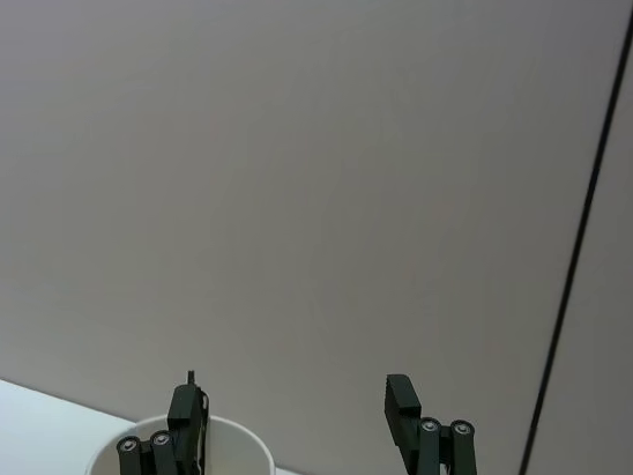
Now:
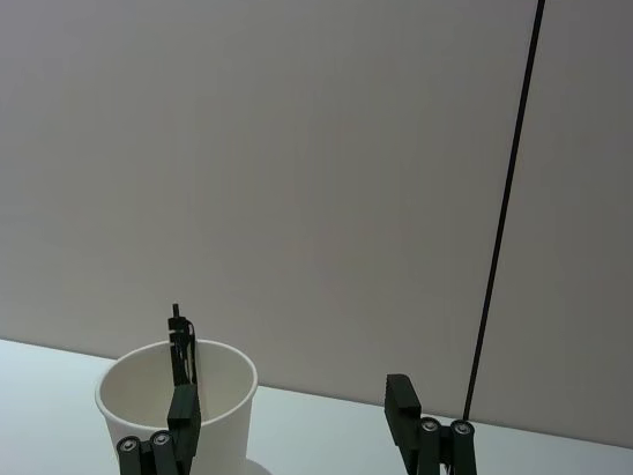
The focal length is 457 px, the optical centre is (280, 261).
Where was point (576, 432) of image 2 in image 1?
out of view
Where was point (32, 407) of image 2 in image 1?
[24, 464]
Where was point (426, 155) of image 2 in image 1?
[483, 235]
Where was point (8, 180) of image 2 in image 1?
[39, 219]
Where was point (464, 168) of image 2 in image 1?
[526, 253]
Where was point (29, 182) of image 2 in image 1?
[60, 222]
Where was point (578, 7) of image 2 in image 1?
out of view
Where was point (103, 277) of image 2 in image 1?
[120, 329]
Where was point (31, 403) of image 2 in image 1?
[23, 460]
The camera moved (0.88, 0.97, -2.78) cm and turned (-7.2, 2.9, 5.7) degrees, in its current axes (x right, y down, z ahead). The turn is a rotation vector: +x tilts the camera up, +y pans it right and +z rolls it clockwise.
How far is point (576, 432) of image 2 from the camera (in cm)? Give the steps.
Match in image 1: out of view, so can't triangulate
Depth by eye ~ 36.2 cm
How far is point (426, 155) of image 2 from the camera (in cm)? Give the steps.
Match in image 1: (483, 235)
Lens distortion: small
Without the rotation = (483, 235) rotated by (7.2, -2.9, -5.7) degrees = (453, 159)
Shift in x = 453 - 426 = 27 px
Pixels from centre = 453 - 280 = 173 px
Depth = (focal length * move right - pixels from centre * move ahead) / shift = (457 * 0.88 - 173 * (-2.78)) / 27 = (402.16 - (-480.94)) / 27 = 883.1 / 27 = 32.7 cm
